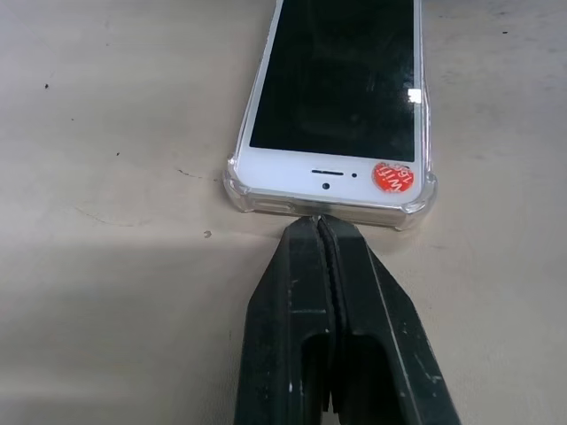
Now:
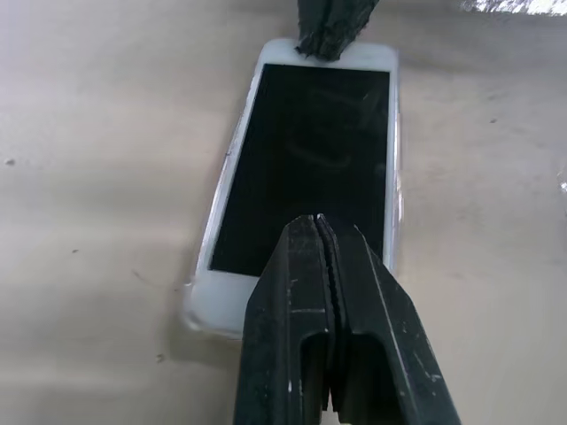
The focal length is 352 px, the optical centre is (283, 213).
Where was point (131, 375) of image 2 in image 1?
[181, 245]
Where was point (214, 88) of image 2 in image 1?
[237, 13]
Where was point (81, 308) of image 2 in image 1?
[128, 195]
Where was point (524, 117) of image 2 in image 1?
[535, 28]
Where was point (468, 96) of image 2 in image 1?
[480, 12]
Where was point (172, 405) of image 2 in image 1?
[222, 267]
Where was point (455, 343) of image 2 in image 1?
[482, 210]
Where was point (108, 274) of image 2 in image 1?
[150, 166]
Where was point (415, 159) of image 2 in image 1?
[434, 66]
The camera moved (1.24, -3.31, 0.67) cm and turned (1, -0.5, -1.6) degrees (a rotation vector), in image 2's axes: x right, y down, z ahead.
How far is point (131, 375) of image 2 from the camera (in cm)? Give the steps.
Match in image 1: (181, 245)
Lens distortion: small
Corrected for the turn = (181, 245) rotated by (-1, 0.5, 1.6) degrees = (183, 248)
Shift in y = 248 - 375 = -127 px
Pixels from centre = 248 - 213 = 35 px
Depth = (focal length * move down - pixels from centre * move ahead) / shift = (352 * (-3.31) - 35 * 0.67) / (-127) = (-1165.12 - 23.45) / (-127) = -1188.57 / (-127) = 9.4 cm
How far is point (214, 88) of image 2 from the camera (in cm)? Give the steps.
Match in image 1: (237, 13)
Lens distortion: small
Corrected for the turn = (237, 13) rotated by (-1, 0.5, 1.6) degrees = (246, 20)
Shift in y = 20 - 88 = -68 px
Pixels from centre = 20 - 213 = -193 px
Depth = (focal length * move down - pixels from centre * move ahead) / shift = (352 * (-3.31) - (-193) * 0.67) / (-68) = (-1165.12 - (-129.31)) / (-68) = -1035.81 / (-68) = 15.2 cm
